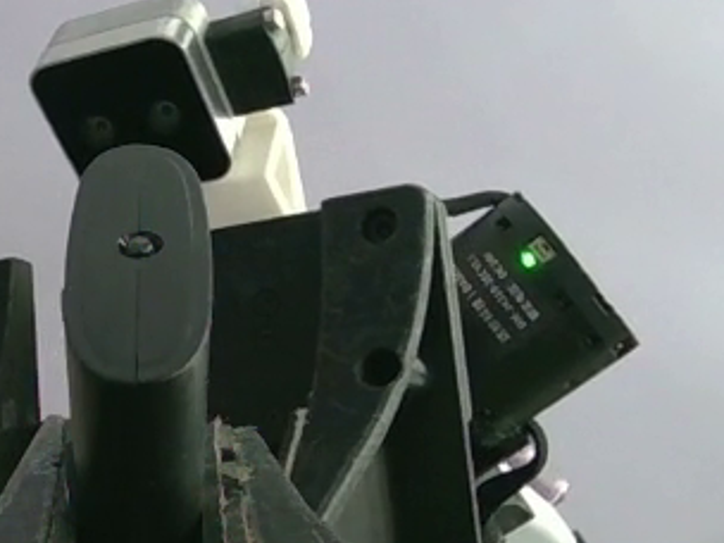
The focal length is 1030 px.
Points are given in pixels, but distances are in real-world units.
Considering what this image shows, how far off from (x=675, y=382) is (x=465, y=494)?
701mm

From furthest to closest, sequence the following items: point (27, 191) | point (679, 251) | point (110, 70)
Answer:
point (679, 251) > point (27, 191) > point (110, 70)

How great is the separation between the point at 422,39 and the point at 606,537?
1.392 ft

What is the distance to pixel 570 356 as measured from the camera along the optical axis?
0.287m

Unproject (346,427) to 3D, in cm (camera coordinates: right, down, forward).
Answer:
(-0.3, 2.8, 18.6)

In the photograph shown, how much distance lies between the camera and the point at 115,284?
0.097 m

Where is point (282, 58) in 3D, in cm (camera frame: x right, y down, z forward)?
(-2.0, -5.1, 24.9)

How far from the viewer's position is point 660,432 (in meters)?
0.869

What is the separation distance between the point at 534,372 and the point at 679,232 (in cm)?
61.5

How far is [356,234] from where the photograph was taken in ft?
0.699

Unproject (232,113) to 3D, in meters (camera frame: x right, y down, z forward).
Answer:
(-0.032, -0.038, 0.250)

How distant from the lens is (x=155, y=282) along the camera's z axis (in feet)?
0.321

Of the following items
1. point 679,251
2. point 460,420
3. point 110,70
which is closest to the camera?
point 460,420

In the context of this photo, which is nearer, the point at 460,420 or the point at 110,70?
the point at 460,420

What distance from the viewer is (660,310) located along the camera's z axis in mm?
865

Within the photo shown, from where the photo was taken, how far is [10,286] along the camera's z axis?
232mm

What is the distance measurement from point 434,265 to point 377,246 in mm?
13

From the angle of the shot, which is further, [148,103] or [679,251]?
[679,251]

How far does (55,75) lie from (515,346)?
140 mm

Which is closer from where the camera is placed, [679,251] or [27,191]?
[27,191]

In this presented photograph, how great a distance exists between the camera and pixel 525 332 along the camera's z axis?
28.7 centimetres

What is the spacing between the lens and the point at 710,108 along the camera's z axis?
86.6 centimetres
